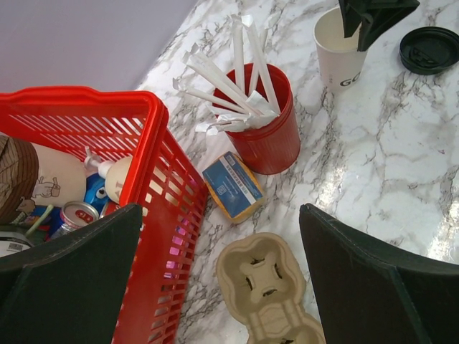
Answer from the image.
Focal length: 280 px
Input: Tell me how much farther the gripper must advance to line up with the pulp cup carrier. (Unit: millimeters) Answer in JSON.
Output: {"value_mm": 45}
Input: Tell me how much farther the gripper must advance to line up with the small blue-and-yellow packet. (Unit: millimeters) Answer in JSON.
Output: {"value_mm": 194}
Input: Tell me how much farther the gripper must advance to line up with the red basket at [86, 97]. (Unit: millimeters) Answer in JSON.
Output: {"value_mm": 194}
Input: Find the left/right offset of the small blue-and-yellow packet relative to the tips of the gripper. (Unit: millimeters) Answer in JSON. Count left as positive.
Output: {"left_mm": -6}
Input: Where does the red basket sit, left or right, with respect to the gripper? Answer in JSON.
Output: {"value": "left"}
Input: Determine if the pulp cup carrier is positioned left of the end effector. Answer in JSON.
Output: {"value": false}
